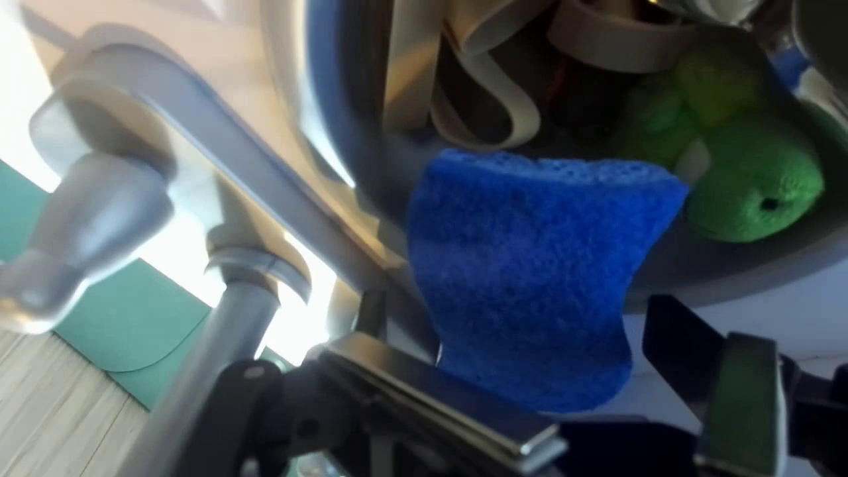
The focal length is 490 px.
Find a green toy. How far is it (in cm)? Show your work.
Position in the image: (702, 128)
Edge pixels: (651, 76), (799, 218)
Span in the image = sqrt((799 - 651)**2 + (218 - 76)**2) = 205 px
Real span ~ 5.1 cm
Depth = focal length * real span / span in the image = 490 * 5.1 / 205 = 12.2 cm
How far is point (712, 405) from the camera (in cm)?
9.1
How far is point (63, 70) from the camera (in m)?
0.136
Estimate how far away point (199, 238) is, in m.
0.155
